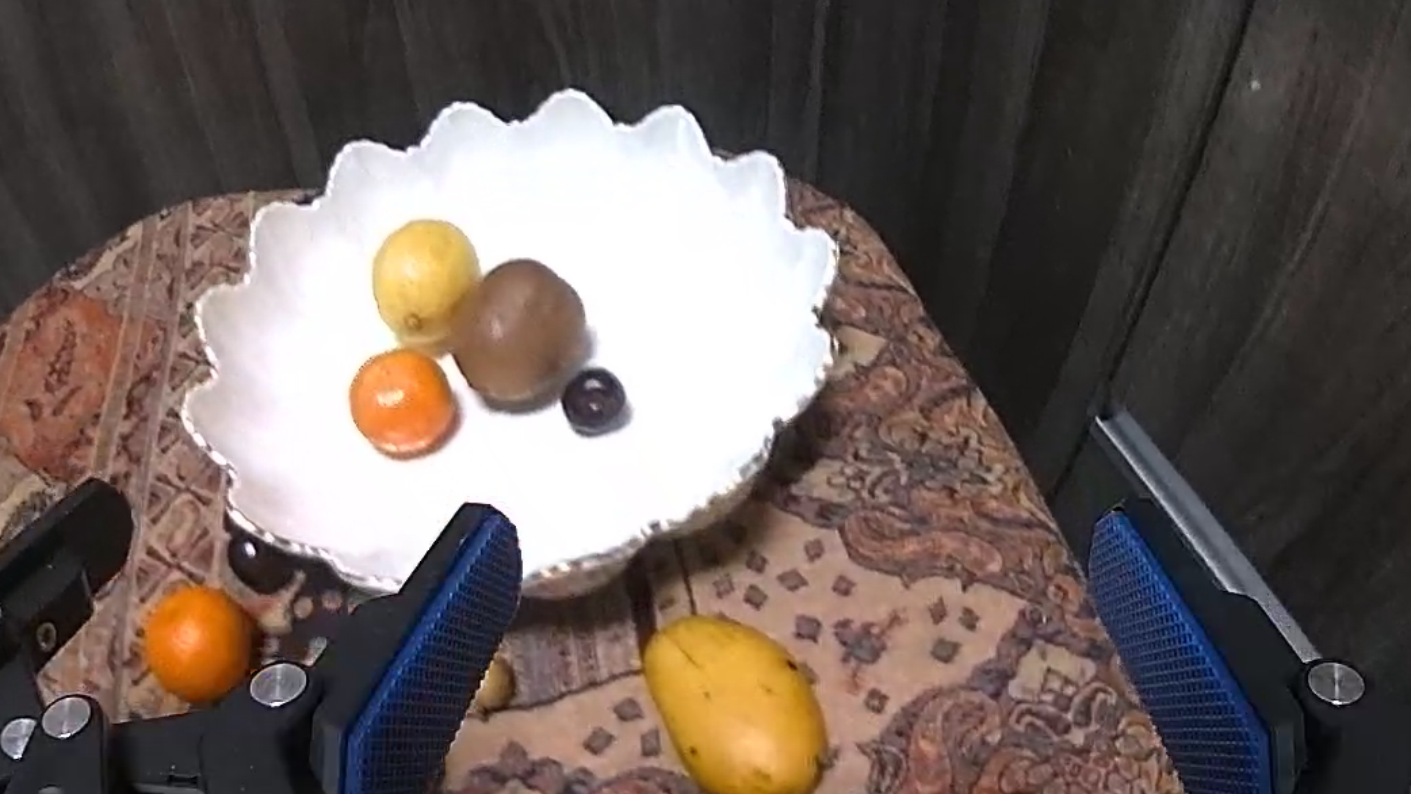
Q: Which side is the lemon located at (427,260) on compared to the white scalloped bowl located at (698,279) in the image, right or left? Return JSON.
A: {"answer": "left"}
Q: Do you think the kiwi is narrow enough for the gripper fingers if they open to 100 mm? Return JSON.
A: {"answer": true}
